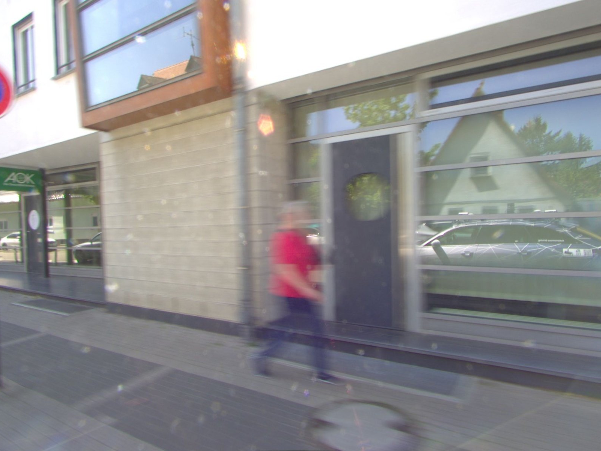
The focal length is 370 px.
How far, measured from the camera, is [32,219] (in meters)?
10.8

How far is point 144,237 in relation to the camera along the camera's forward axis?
5743 millimetres

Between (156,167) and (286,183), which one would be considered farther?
(156,167)

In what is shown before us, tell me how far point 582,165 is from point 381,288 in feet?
7.53

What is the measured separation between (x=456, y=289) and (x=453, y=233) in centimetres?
62

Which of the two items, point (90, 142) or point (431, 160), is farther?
point (90, 142)

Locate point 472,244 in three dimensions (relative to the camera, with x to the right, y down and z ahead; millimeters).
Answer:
(1897, 196, 4082)

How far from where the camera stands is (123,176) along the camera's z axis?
6.00m

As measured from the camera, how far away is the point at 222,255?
15.9ft

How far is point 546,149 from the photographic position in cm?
371

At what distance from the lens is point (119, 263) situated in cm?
612

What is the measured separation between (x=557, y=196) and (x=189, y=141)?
443 cm

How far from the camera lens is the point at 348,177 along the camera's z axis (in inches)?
180

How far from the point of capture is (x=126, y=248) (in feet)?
19.7

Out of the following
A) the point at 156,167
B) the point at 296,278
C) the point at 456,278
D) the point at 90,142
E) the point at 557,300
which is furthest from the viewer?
the point at 90,142

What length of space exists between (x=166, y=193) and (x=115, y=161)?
1.39 m

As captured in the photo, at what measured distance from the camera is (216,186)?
490 cm

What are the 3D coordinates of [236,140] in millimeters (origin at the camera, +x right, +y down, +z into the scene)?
(-805, -1030, 4673)

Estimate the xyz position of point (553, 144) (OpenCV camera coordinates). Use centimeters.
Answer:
(249, -77, 368)

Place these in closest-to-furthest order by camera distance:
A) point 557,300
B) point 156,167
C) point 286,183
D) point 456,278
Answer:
point 557,300 → point 456,278 → point 286,183 → point 156,167

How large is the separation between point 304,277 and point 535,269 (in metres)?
2.21

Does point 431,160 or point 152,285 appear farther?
point 152,285

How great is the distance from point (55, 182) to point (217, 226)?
7.77 metres
